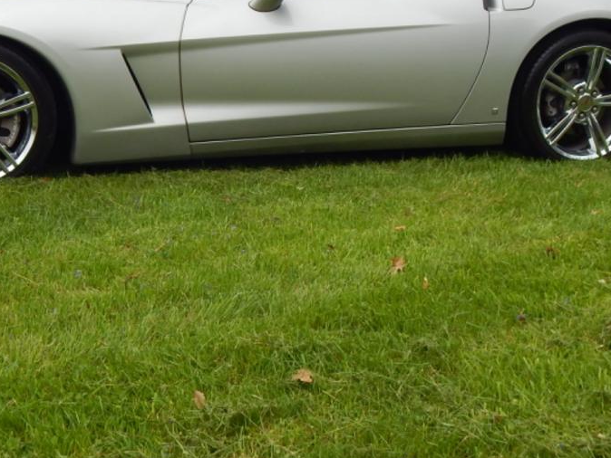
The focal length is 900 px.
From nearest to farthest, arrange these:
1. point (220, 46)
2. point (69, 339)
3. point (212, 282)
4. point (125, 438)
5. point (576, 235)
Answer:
point (125, 438) < point (69, 339) < point (212, 282) < point (576, 235) < point (220, 46)

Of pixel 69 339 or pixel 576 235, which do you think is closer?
pixel 69 339

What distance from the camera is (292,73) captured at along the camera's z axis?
4.21 m

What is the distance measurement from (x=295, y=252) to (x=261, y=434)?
1233mm

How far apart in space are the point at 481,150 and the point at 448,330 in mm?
2665

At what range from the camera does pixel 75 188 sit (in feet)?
13.0

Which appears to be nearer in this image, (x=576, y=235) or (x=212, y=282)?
(x=212, y=282)

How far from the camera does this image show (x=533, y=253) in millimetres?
3148

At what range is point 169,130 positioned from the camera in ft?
13.6

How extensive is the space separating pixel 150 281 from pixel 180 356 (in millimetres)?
586

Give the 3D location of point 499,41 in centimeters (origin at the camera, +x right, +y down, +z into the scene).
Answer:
(97, -95, 451)

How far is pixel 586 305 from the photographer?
2.71 metres

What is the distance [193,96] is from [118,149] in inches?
16.9

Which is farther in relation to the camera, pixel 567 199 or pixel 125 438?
pixel 567 199

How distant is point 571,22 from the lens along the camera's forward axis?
15.1 ft

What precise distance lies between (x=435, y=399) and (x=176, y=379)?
620 mm

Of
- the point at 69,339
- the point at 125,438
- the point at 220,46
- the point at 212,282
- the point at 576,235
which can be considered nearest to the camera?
the point at 125,438

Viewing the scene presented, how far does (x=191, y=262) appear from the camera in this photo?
3058 mm

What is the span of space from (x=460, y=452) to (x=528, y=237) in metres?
1.59

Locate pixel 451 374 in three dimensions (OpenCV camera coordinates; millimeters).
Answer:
(361, 358, 2273)

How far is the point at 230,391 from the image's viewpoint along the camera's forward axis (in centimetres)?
215

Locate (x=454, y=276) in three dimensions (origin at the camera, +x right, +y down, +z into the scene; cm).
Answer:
(47, 15, 290)

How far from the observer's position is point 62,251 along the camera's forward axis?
10.2 feet
